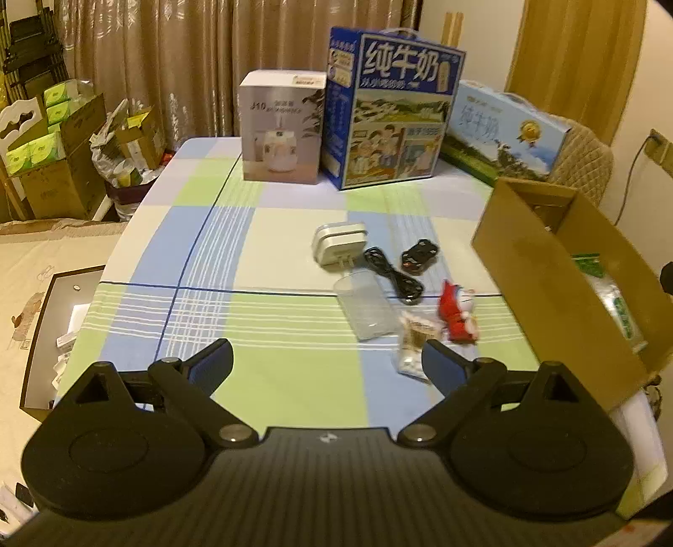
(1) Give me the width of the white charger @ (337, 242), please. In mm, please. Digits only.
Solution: 65
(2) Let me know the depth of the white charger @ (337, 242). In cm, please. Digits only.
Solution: 36.6
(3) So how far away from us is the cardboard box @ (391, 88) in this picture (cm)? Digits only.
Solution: 42.8
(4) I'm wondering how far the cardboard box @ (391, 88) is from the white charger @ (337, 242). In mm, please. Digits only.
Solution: 272
